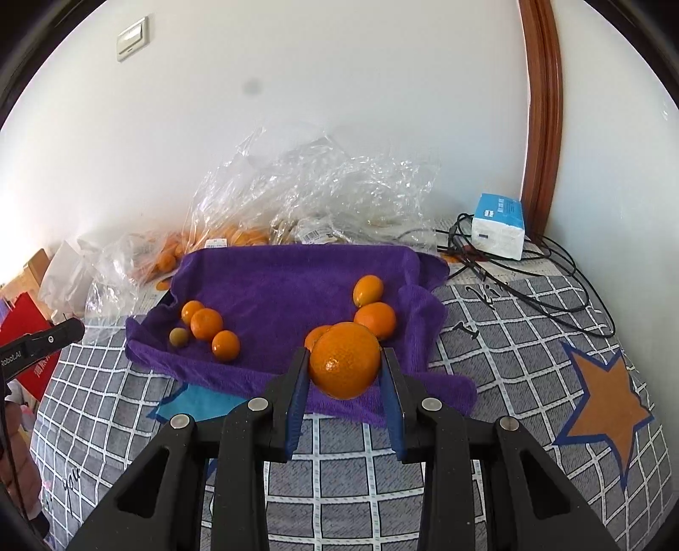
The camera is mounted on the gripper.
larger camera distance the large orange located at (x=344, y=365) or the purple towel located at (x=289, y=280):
purple towel
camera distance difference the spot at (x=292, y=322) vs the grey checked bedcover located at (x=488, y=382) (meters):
0.089
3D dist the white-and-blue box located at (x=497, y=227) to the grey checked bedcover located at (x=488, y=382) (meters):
0.245
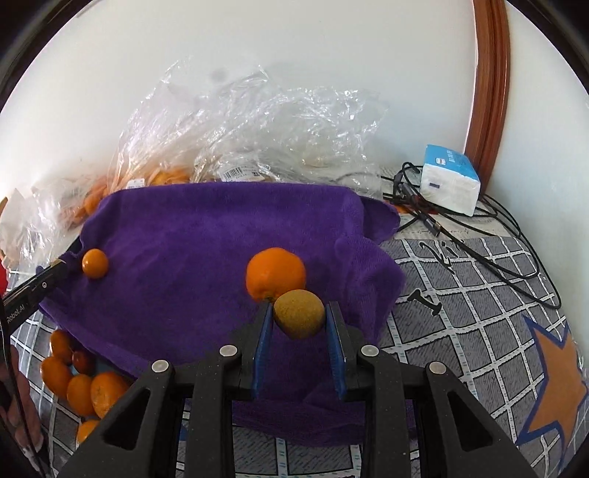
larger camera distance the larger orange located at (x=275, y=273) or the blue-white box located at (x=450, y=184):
blue-white box
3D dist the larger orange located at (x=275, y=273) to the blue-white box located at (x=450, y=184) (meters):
0.260
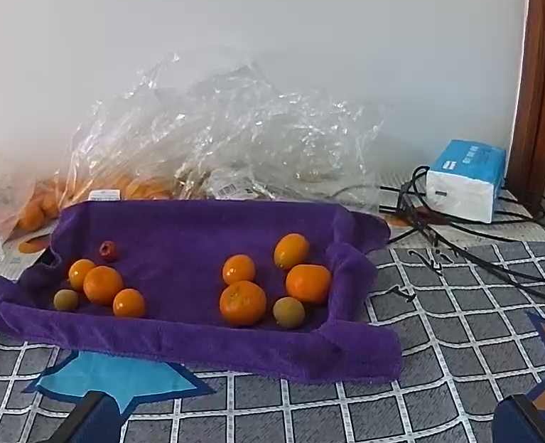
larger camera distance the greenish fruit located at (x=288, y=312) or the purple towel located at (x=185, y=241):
purple towel
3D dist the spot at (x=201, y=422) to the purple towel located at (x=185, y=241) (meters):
0.241
